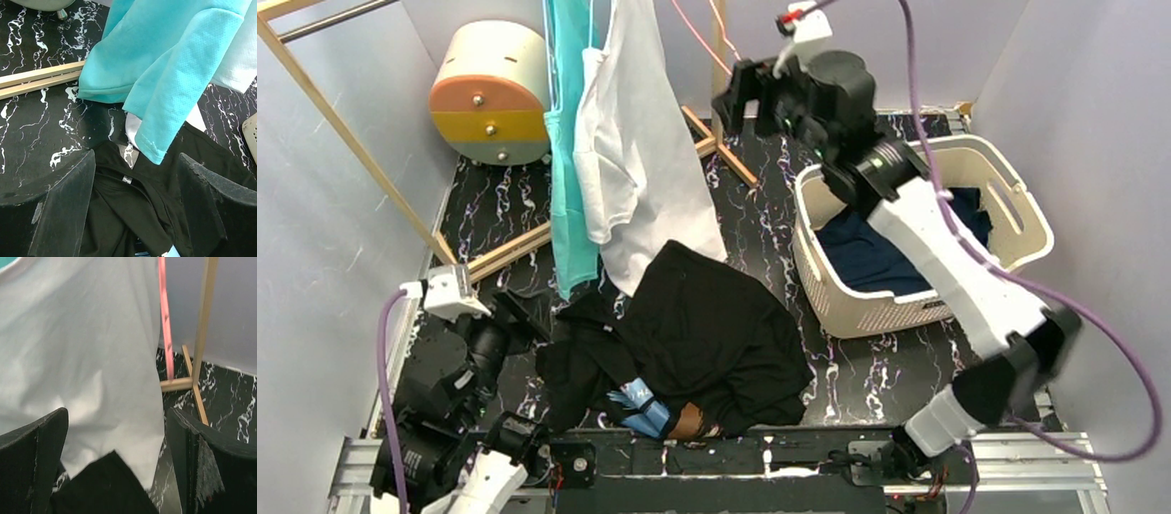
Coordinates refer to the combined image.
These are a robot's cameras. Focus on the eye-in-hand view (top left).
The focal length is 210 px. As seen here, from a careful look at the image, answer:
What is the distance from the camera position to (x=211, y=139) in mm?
514

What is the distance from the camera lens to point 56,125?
1.312 feet

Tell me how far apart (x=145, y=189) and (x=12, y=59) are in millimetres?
370

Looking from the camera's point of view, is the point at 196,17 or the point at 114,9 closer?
the point at 196,17

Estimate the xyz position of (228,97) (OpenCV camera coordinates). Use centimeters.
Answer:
(30.5, -9.4, 62.6)

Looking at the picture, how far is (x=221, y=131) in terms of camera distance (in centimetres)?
54.5

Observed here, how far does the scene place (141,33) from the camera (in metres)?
0.28

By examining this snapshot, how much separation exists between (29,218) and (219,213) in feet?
0.20

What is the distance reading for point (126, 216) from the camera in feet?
1.05

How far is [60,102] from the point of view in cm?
42.5

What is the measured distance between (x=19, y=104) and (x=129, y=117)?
206 millimetres

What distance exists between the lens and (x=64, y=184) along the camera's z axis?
91 mm

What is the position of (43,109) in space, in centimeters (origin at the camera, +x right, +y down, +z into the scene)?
(-16.3, -3.6, 40.6)

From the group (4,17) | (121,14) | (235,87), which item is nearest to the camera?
(235,87)

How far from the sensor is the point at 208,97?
592 mm

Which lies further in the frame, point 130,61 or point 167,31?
point 130,61

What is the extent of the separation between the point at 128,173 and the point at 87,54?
31.0cm
